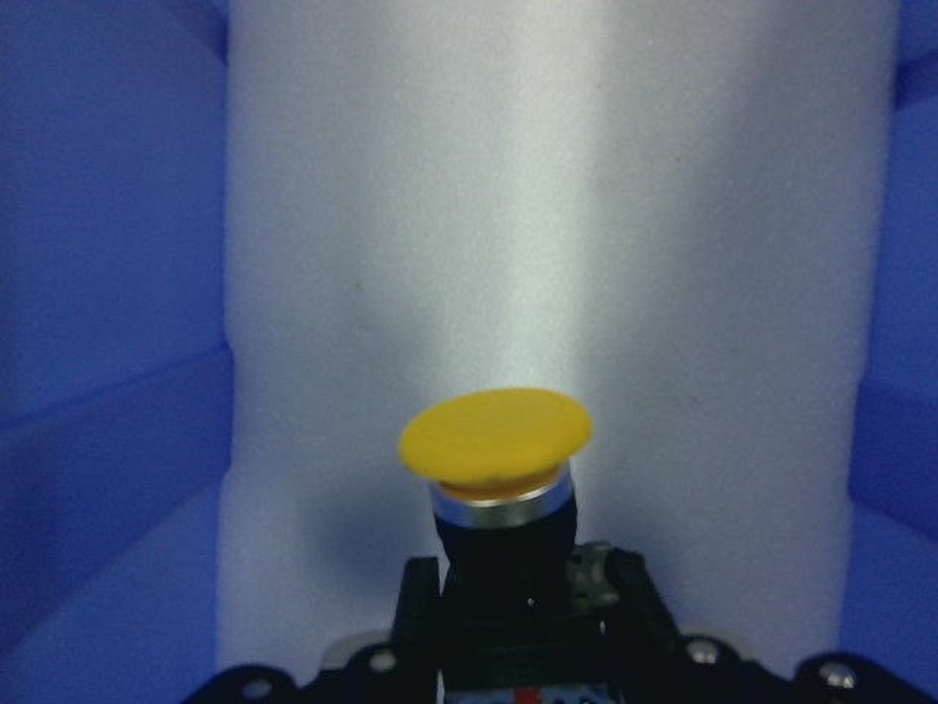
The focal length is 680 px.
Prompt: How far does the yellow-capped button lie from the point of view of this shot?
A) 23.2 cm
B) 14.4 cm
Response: B)

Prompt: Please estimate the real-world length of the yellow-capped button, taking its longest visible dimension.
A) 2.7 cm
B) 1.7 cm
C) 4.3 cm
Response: C)

